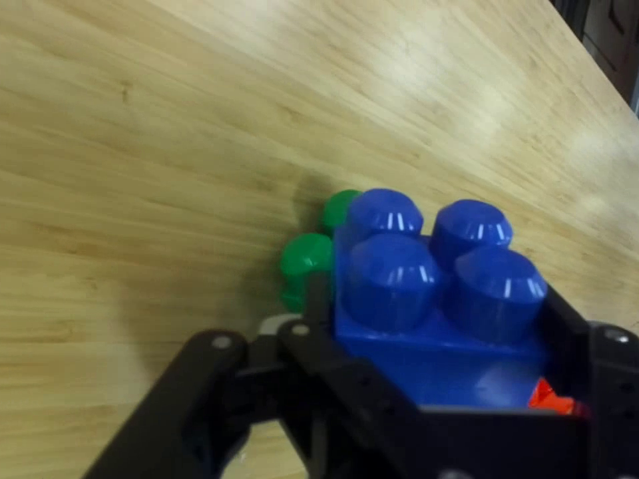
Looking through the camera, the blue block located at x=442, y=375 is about 141 millimeters away.
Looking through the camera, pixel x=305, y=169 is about 232 millimeters away.
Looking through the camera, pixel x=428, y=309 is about 143 millimeters away.
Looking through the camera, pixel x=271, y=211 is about 222 millimeters away.
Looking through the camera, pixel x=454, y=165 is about 313 millimeters away.
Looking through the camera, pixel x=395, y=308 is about 135 millimeters away.
